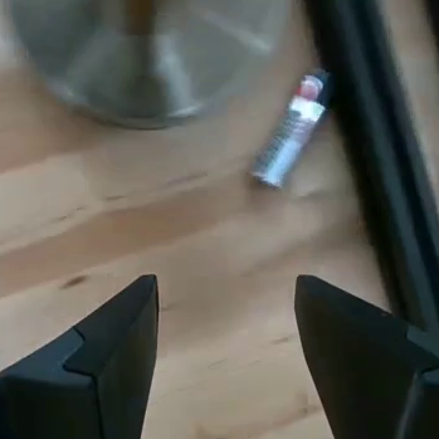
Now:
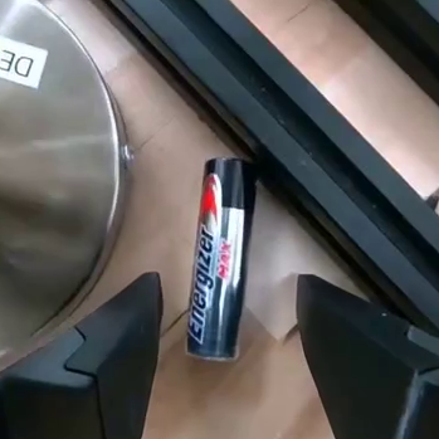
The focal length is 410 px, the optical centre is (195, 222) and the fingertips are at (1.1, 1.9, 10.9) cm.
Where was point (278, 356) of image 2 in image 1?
[294, 209]
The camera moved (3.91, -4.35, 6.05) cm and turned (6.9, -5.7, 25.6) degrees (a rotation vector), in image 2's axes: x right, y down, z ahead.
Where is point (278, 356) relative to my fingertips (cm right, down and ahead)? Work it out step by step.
Match in image 1: (294, 209)
Lens distortion: small
Corrected for the turn = (294, 209) rotated by (-6.9, 5.7, -25.6) degrees = (332, 205)
Shift in y = 205 − 356 = -151 px
Pixels from centre = 205 − 222 = -17 px
Depth = (focal length × move down − pixels from centre × move ahead) ÷ shift = (410 × (-4.35) − (-17) × 6.05) ÷ (-151) = (-1783.5 − (-102.85)) ÷ (-151) = -1680.65 ÷ (-151) = 11.1 cm
Right of the camera = (x − centre x) × depth ÷ focal length = (278 − 195) × 11.1 ÷ 410 = 2.2 cm
Down from the camera = (y − centre y) × depth ÷ focal length = (356 − 222) × 11.1 ÷ 410 = 3.6 cm
Offset = (right, down, depth) − fingertips = (2.2, 3.6, 11.1) − (1.1, 1.9, 10.9) = (1.1, 1.7, 0.2) cm
Between the fingers? maybe
